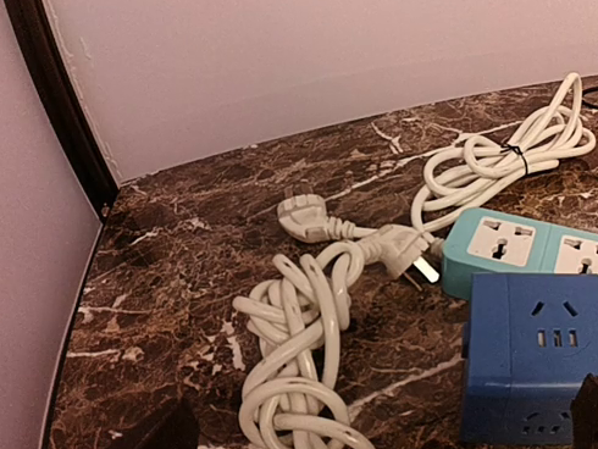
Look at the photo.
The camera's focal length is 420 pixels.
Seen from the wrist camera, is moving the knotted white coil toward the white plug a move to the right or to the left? right
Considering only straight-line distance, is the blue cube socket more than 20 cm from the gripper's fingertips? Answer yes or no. No.
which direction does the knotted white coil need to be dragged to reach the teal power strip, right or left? right
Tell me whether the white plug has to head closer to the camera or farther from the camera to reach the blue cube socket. closer
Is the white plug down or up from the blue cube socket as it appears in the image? up
